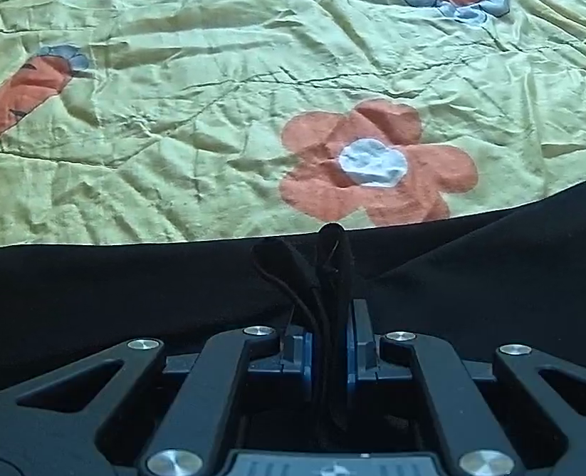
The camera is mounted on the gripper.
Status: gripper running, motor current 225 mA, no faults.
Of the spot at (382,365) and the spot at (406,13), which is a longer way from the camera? The spot at (406,13).
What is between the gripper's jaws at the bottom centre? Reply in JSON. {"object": "black fabric"}
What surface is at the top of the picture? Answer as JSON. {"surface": "wrinkled pale yellow-green cloth with a floral print"}
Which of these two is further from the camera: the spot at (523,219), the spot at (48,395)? The spot at (523,219).
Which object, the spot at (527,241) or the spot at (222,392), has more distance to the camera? The spot at (527,241).
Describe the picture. A dark gripper pinches a fold of black fabric, with a wrinkled, flower-patterned yellow-green cloth spread out behind it.
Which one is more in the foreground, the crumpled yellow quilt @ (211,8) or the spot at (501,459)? The spot at (501,459).
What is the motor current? 225 mA
